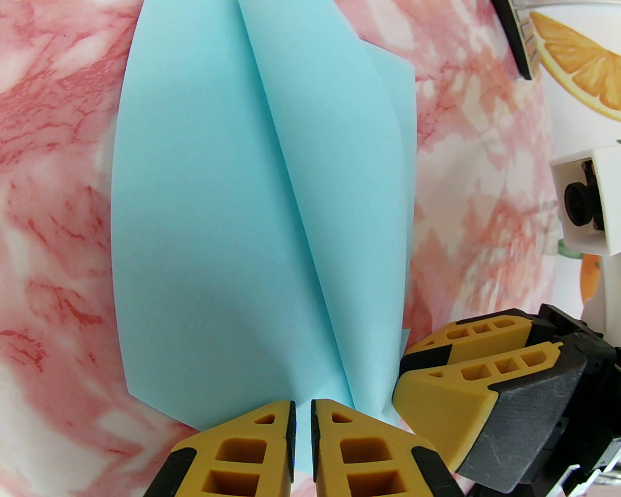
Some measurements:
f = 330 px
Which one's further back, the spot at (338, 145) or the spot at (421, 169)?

The spot at (421, 169)

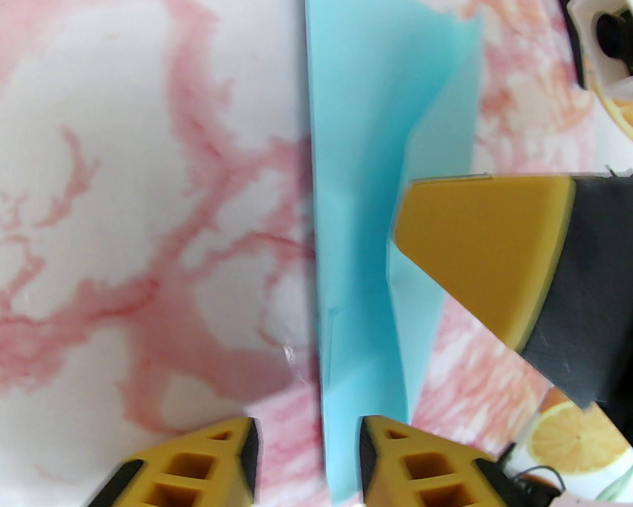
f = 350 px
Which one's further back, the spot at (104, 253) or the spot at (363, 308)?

The spot at (363, 308)

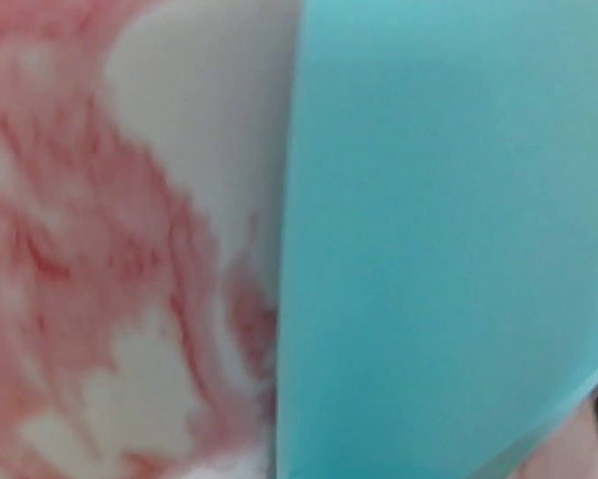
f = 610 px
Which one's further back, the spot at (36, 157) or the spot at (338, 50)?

The spot at (338, 50)

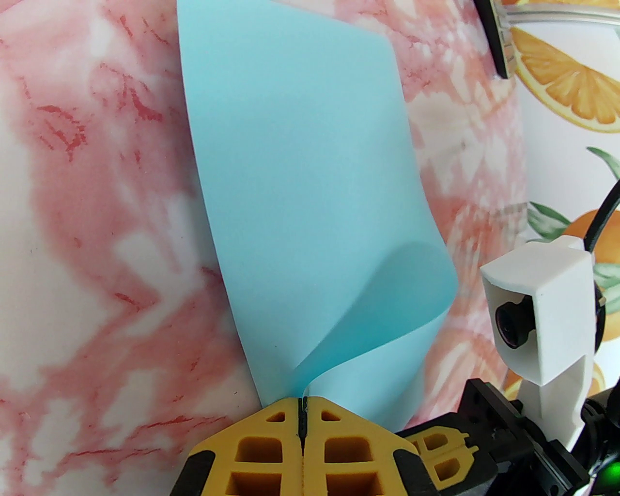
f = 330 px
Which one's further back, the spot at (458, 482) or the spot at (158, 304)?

The spot at (458, 482)

